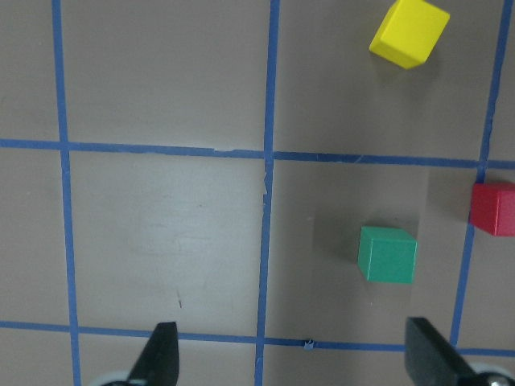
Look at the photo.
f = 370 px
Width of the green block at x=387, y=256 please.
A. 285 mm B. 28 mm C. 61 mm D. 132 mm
C. 61 mm
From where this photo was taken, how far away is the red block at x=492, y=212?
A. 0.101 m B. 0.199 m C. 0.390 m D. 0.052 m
C. 0.390 m
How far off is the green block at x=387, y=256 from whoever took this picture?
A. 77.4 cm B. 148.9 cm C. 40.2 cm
C. 40.2 cm
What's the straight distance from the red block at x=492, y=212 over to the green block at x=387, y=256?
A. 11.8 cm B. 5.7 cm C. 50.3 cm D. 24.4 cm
A. 11.8 cm
